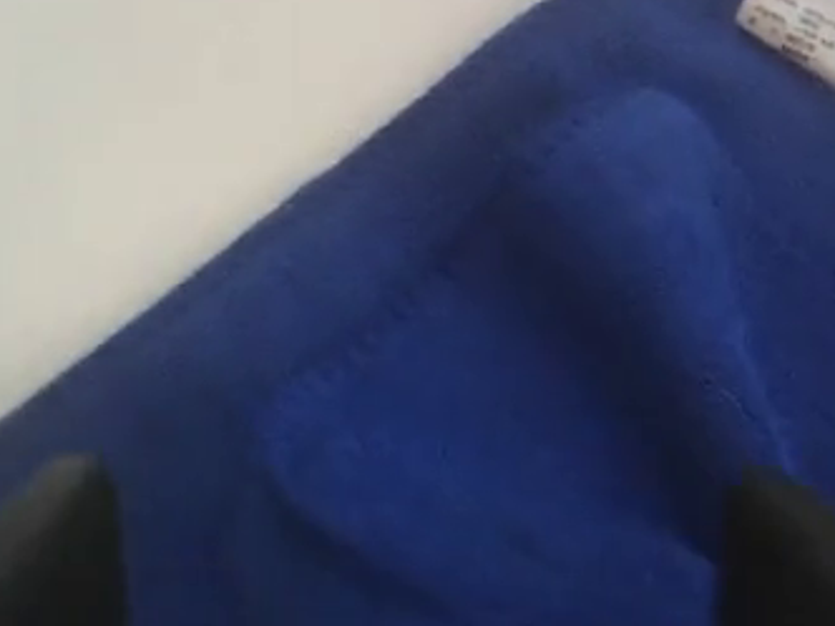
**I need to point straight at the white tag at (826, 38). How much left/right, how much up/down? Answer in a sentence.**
The sideways and vertical offset from the gripper's axis to the white tag at (826, 38) is 84 millimetres to the right and 21 millimetres up.

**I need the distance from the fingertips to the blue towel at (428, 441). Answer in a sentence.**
The separation between the fingertips and the blue towel at (428, 441) measures 111 millimetres.

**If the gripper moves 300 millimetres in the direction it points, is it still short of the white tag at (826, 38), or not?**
No.

